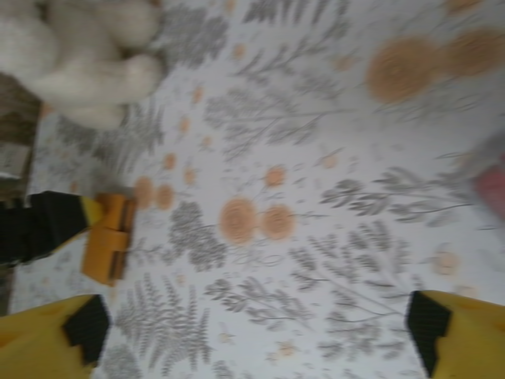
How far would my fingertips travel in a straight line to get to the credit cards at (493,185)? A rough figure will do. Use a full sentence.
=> Distance from the claw tips to the credit cards at (493,185) is estimated at 15 centimetres.
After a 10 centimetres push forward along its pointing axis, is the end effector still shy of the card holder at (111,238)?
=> yes
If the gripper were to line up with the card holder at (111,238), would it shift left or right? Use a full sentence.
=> Aligning the TCP with the card holder at (111,238) requires a shift to the left.
